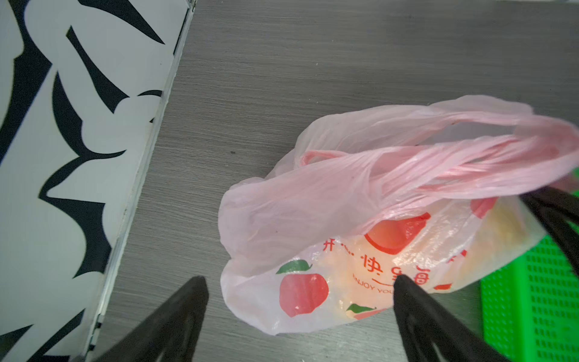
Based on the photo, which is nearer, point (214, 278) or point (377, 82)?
point (214, 278)

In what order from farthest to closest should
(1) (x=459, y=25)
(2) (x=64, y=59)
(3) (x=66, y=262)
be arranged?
(1) (x=459, y=25) → (3) (x=66, y=262) → (2) (x=64, y=59)

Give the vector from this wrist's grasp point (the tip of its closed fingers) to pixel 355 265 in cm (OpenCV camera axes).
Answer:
(5.8, 3.4, 10.3)

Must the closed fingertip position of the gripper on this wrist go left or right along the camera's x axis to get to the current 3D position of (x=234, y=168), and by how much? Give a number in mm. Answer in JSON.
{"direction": "left", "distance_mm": 106}

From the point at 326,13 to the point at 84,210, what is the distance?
54.2 centimetres

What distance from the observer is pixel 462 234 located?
0.539 ft

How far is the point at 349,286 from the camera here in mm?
207

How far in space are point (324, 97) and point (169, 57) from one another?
0.376 meters

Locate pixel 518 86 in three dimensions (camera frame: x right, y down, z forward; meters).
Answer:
(0.365, -0.133, 0.332)

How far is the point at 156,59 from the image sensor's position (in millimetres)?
427

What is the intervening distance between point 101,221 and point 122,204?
0.041m

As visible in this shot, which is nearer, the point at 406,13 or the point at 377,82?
the point at 377,82

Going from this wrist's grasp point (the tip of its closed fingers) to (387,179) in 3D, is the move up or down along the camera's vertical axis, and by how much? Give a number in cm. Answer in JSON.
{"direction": "up", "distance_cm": 4.7}

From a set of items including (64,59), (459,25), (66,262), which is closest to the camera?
(64,59)

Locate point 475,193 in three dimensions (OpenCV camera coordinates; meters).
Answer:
(0.097, 0.010, 0.110)

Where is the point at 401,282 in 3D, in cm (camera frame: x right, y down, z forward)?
(4.5, 4.5, 8.8)

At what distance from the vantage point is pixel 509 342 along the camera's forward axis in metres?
0.213

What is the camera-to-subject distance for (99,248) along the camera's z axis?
36.3cm

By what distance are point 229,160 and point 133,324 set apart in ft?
0.898

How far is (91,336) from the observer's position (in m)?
0.326

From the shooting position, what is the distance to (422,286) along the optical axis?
7.23 inches

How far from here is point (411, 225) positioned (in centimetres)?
16.8

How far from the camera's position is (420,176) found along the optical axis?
0.356ft

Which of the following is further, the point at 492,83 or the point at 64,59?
the point at 492,83

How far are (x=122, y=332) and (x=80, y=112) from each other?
319 mm

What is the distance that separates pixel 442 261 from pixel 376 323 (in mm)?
165

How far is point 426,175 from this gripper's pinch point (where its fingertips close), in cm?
8.7
